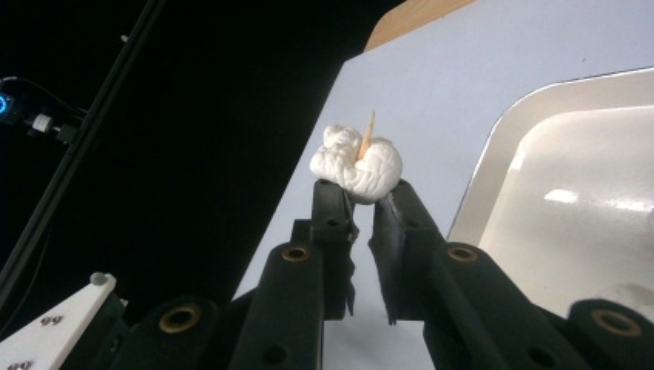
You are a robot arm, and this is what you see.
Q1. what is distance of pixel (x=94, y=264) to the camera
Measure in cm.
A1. 88.0 cm.

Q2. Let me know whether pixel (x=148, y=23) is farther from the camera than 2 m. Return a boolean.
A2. False

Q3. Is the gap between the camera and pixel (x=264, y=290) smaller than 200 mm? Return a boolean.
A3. True

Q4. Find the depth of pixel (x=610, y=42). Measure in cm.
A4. 18.1 cm.

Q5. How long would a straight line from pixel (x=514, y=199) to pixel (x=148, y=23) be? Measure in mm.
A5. 990 mm.

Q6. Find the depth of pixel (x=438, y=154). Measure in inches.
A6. 10.0 in.

